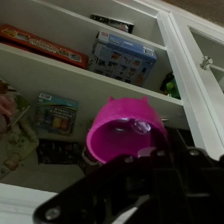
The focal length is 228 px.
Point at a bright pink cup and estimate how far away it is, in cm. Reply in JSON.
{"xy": [123, 137], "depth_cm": 19.4}
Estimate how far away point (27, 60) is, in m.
0.471
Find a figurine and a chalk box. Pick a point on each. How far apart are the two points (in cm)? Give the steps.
Figurine: at (18, 143), depth ≈ 55.6 cm
Chalk box: at (56, 113), depth ≈ 53.1 cm
Difference across the image ≈ 12.3 cm
Depth difference = 55.6 − 53.1 = 2.5 cm
Distance = √(difference across the image² + depth difference²) = √(12.3² + 2.5²) = 12.6 cm
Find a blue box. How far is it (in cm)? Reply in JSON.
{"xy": [123, 59], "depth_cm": 72.6}
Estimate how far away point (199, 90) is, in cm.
56.9
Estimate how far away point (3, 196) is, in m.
0.227
